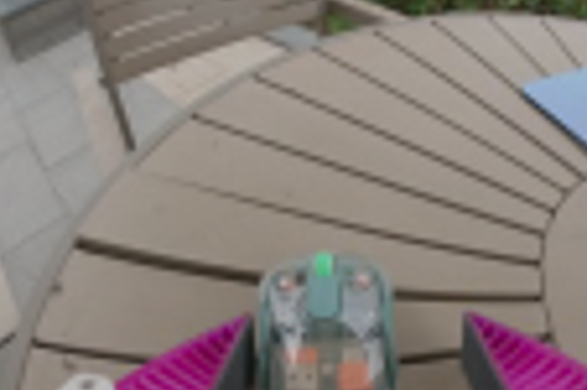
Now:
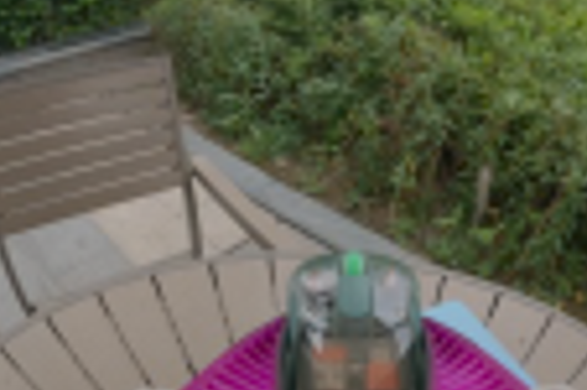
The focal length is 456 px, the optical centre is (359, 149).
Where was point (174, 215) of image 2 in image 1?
hidden
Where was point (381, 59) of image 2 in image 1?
out of view
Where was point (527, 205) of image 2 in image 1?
out of view
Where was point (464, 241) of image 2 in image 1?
hidden
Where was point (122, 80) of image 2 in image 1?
out of view
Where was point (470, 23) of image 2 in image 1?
out of view
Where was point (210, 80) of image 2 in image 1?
out of view
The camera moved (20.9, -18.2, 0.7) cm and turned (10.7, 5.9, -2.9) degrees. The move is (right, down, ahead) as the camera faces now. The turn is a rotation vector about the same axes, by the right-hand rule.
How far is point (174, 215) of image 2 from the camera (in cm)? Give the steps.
In image 1: hidden, so can't triangulate
Depth ≈ 178.2 cm
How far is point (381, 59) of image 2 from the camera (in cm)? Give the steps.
In image 1: out of view, so can't triangulate
Depth ≈ 195.6 cm
